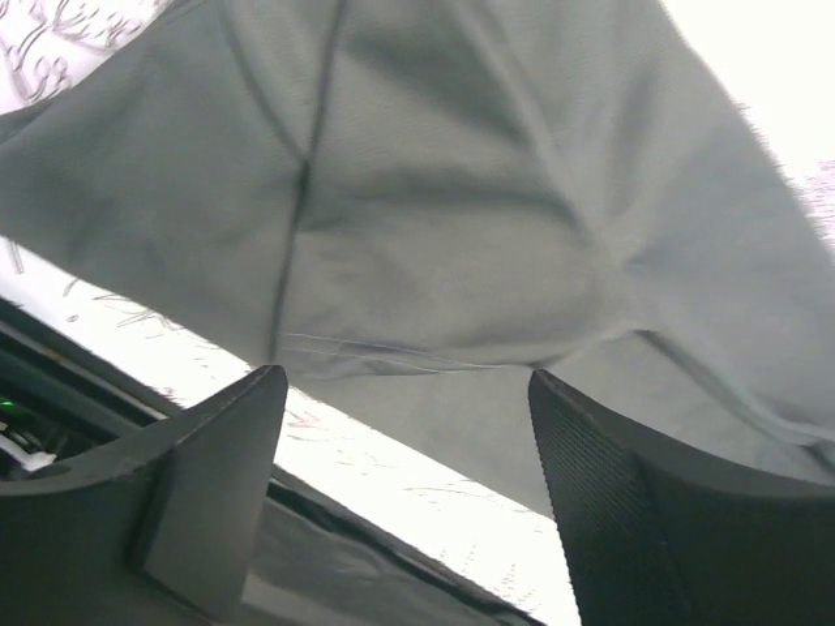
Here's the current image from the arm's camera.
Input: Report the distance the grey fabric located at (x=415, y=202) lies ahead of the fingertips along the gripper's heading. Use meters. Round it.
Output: 0.08 m from the fingertips.
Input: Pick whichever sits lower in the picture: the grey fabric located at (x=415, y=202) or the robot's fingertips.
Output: The robot's fingertips are lower in the picture.
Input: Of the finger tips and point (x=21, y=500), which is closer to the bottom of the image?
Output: Point (x=21, y=500) is closer to the bottom edge than the finger tips.
